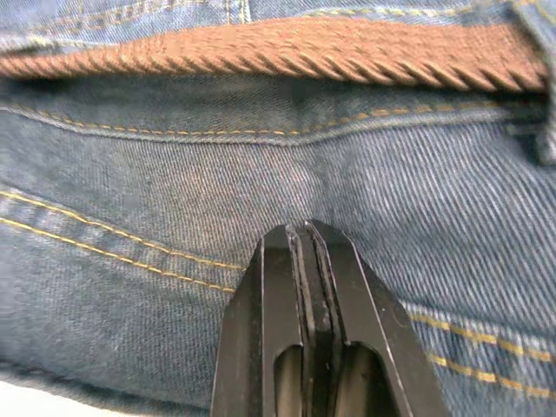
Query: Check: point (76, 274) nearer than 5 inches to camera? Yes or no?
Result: yes
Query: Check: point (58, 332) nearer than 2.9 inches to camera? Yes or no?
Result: no
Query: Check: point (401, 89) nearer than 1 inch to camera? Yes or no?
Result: no
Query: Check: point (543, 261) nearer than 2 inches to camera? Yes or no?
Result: no
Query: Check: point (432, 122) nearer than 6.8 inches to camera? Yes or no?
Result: yes
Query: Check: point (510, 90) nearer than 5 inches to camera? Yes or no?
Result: yes
